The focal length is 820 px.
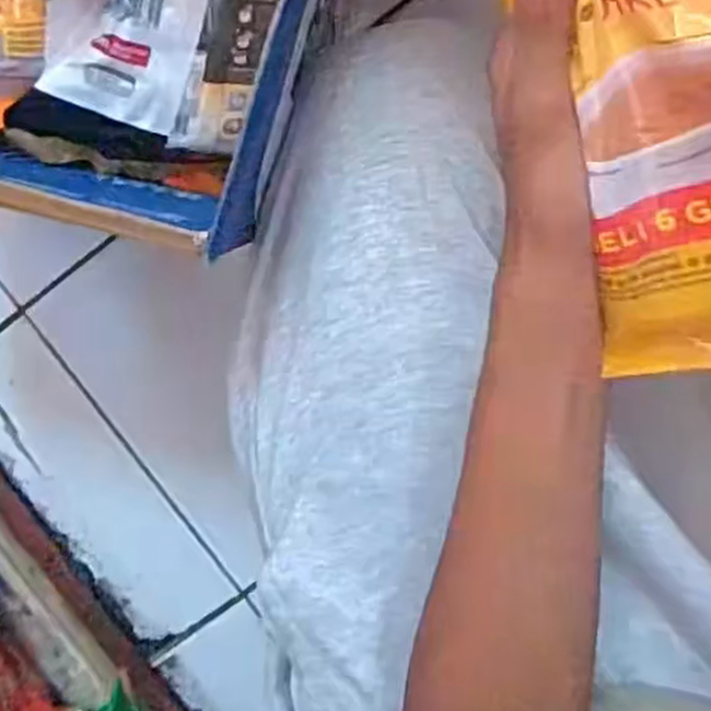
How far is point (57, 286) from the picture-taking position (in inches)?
26.21

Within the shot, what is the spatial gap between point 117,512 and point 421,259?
460mm

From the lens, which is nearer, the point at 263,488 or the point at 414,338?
the point at 414,338

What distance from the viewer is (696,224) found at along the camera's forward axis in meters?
0.286

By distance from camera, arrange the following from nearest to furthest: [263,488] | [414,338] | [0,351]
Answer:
1. [414,338]
2. [263,488]
3. [0,351]

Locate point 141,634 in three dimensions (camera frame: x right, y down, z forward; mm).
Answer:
(-185, 237, 725)

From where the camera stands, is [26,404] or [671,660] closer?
[671,660]

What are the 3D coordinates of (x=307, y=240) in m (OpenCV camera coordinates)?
(-0.023, -0.056, 0.392)

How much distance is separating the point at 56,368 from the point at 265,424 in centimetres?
34.5

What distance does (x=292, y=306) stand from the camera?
1.299 ft

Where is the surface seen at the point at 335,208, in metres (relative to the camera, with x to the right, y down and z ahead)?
(-0.010, -0.070, 0.384)

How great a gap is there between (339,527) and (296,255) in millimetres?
128

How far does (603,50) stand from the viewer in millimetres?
267

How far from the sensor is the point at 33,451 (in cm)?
69.9

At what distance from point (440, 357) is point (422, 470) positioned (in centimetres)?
5.0

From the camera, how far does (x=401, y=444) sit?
0.375m

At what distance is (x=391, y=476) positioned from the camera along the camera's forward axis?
0.380 metres

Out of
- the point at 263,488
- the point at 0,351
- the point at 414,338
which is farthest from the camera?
the point at 0,351

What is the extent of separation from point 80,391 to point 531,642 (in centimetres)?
46.8

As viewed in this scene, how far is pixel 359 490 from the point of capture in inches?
15.24

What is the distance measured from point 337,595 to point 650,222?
22.2 cm

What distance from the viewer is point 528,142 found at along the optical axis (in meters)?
0.289
